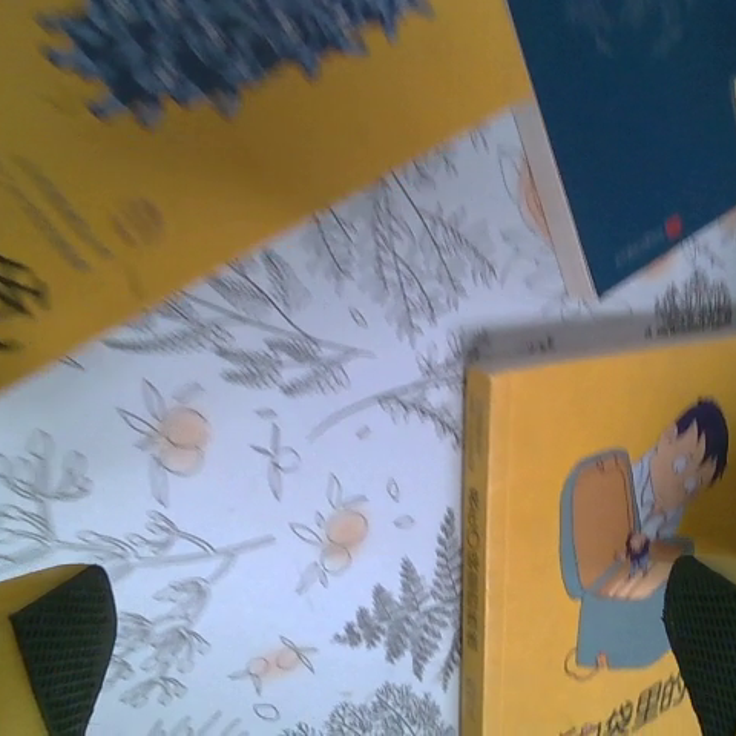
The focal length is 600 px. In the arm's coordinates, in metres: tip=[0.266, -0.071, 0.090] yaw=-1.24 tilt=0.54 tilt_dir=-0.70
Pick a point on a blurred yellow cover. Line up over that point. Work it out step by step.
Blurred yellow cover: at (112, 138)
Spot straight below the gripper: (257, 451)
Offset right in the picture ≈ -0.030 m
Offset up in the picture ≈ 0.075 m
Picture right, in the arm's axes = (cos(yaw), sin(yaw)) = (cos(-1.24), sin(-1.24)) = (0.325, -0.946)
Picture up, in the arm's axes = (-sin(yaw), cos(yaw)) = (0.946, 0.325)
Move = offset right × picture right + offset up × picture up = -0.030 × (0.325, -0.946) + 0.075 × (0.946, 0.325) = (0.061, 0.053) m
Goal = tip + move = (0.266, -0.071) + (0.061, 0.053) = (0.327, -0.018) m
Length of the move = √(0.061² + 0.053²) = 0.081 m
Already lined up (within 0.02 m)? 0.081 ≥ 0.02, so no
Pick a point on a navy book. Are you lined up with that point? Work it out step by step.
Navy book: at (649, 123)
Spot straight below the gripper: (257, 451)
Offset right in the picture ≈ 0.124 m
Offset up in the picture ≈ 0.091 m
Picture right, in the arm's axes = (cos(yaw), sin(yaw)) = (cos(-1.24), sin(-1.24)) = (0.325, -0.946)
Picture up, in the arm's axes = (-sin(yaw), cos(yaw)) = (0.946, 0.325)
Move = offset right × picture right + offset up × picture up = 0.124 × (0.325, -0.946) + 0.091 × (0.946, 0.325) = (0.126, -0.088) m
Goal = tip + move = (0.266, -0.071) + (0.126, -0.088) = (0.392, -0.159) m
Length of the move = √(0.126² + (-0.088)²) = 0.154 m
Lined up (within 0.02 m)? 0.154 ≥ 0.02, so no
